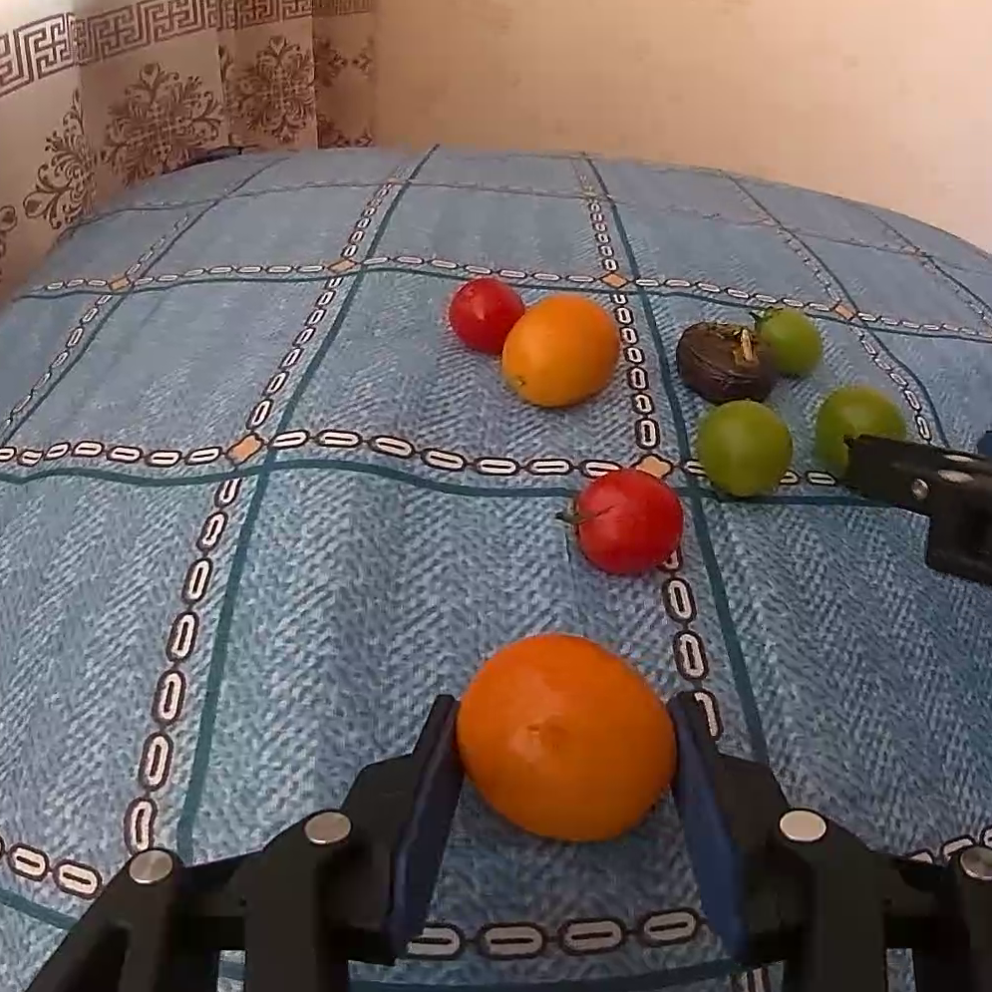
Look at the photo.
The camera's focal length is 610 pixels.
Tell me the width of the orange near (568, 743) in the real world. I need it in cm.

approx. 3.9 cm

What's the distance to the orange near (568, 743) from the camera position, in cm?

approx. 9.8 cm

Can you tell how far the blue checked cloth is from the camera, in cm?

approx. 14.0 cm

